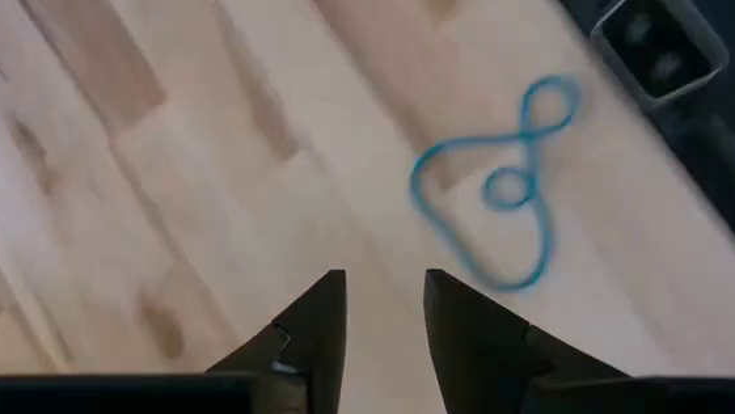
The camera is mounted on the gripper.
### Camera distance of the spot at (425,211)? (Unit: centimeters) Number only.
20.4

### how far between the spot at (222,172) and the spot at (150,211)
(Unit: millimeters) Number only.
44

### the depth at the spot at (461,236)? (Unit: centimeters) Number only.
20.2

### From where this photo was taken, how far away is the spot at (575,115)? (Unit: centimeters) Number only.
19.9

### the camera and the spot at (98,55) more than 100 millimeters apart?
yes

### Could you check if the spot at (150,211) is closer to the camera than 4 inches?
no

